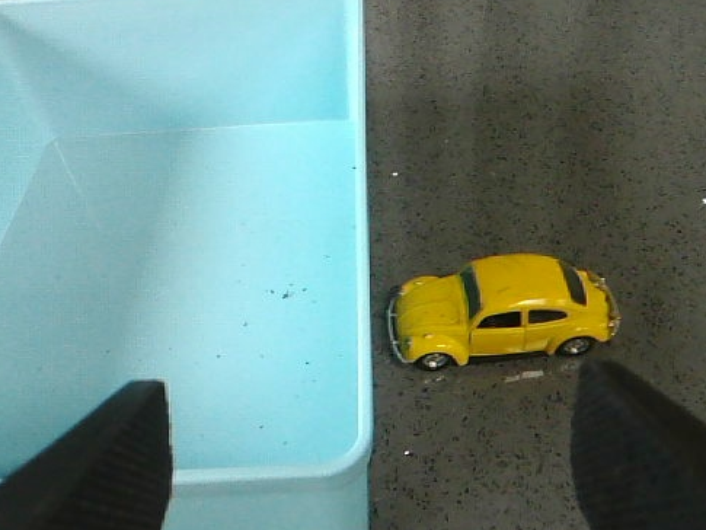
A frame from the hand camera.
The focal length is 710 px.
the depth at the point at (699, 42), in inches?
20.4
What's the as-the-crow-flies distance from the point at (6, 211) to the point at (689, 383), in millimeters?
398
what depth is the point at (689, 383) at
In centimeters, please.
33.5
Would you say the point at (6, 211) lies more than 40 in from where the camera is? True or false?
False.
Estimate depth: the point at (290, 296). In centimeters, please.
39.3
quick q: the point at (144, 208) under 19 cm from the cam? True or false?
False.
